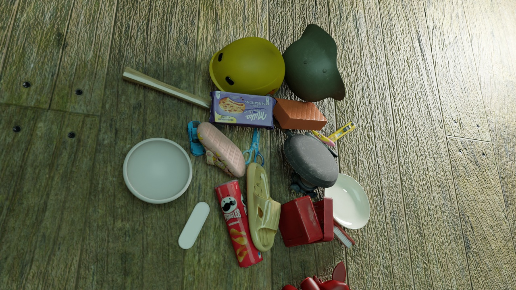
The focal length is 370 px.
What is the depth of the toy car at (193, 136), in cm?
107.4
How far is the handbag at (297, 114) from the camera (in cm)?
117.3
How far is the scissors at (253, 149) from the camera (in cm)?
114.5
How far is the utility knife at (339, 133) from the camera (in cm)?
127.1
